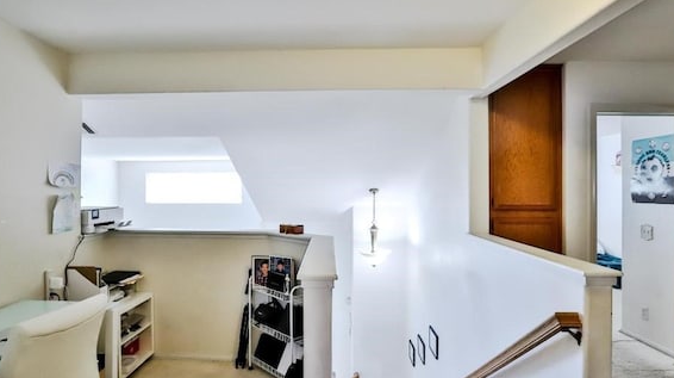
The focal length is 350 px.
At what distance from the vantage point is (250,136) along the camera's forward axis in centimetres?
329

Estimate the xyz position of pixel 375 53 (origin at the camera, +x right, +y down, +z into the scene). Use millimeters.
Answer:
(262, -930, 2440)

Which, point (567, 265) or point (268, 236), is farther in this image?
point (268, 236)

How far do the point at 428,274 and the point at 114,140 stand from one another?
408 centimetres

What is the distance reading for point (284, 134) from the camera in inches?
127

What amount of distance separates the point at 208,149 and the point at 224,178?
1904mm

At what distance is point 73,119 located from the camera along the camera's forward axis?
2531 millimetres

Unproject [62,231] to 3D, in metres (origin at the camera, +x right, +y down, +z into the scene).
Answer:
(-1.94, 0.30, 2.42)

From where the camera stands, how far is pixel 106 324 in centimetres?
244

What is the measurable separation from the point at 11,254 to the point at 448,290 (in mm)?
3148

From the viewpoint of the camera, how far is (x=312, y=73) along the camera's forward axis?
2.44 meters

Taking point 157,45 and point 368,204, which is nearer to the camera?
point 157,45

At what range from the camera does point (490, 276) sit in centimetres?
227

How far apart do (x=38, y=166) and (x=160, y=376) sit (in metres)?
1.96

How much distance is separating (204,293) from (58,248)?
1.29 m

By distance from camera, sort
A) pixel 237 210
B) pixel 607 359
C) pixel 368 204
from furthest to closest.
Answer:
1. pixel 237 210
2. pixel 368 204
3. pixel 607 359

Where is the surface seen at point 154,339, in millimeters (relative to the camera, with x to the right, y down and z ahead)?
(-1736, 1423, 3275)

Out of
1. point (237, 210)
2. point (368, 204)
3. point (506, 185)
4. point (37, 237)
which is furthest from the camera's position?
point (237, 210)

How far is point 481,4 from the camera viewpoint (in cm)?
189

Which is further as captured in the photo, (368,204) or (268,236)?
(368,204)

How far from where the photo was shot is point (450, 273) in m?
3.05

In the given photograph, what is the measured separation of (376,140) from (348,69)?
3.26 ft

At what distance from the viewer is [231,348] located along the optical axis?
330 cm
